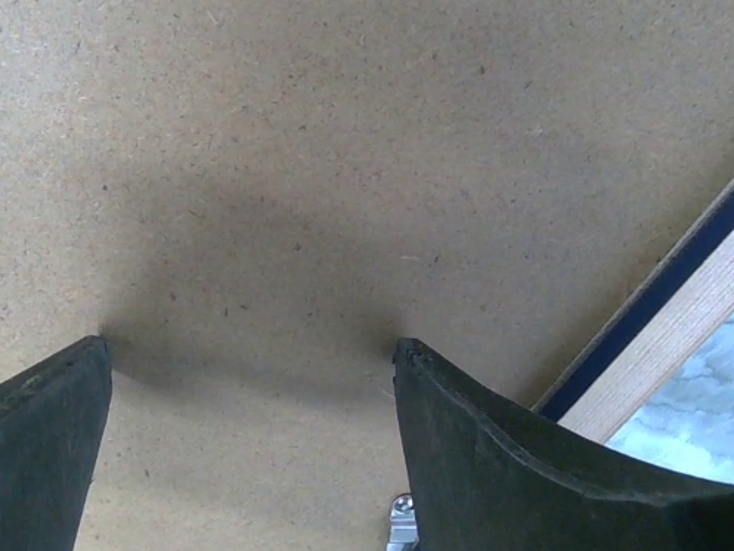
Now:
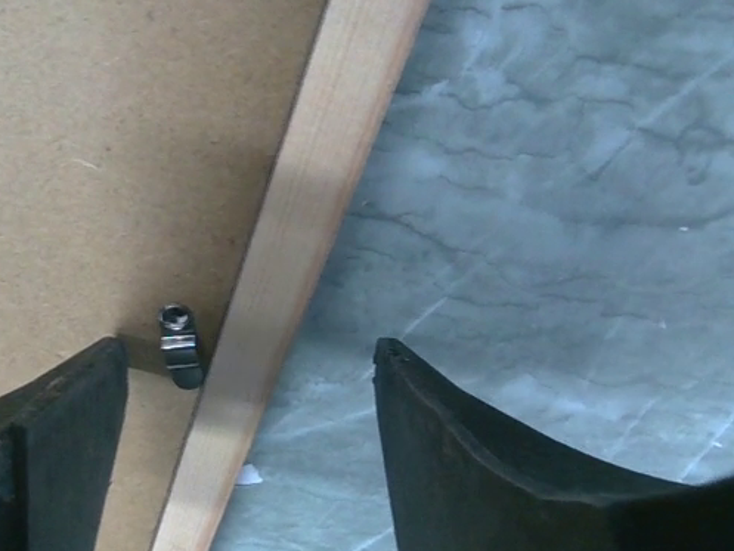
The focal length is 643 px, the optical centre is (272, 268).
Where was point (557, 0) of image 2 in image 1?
out of view
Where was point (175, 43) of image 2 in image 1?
[497, 327]
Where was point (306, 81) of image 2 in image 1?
[614, 385]
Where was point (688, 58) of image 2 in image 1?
out of view
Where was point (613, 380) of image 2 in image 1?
out of view
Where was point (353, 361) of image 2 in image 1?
hidden
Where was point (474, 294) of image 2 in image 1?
hidden
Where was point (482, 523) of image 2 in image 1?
on the gripper
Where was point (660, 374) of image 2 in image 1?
out of view
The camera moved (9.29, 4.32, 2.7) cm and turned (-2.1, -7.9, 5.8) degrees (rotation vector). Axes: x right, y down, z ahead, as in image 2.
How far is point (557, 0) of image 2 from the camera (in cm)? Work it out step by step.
In image 1: out of view, so can't triangulate
Depth by eye ≈ 11.7 cm
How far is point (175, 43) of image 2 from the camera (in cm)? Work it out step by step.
In image 1: (497, 327)
Lens distortion: small
Without the rotation = (497, 327) rotated by (2.1, 7.9, -5.8) degrees = (606, 277)
Shift in x = 606 - 175 = 431 px
Pixels from centre = 606 - 272 = 334 px
Depth = (focal length * move right - pixels from centre * move ahead) / shift = (643 * 9.29 - 334 * 2.7) / 431 = (5973.47 - 901.8) / 431 = 5071.67 / 431 = 11.8 cm
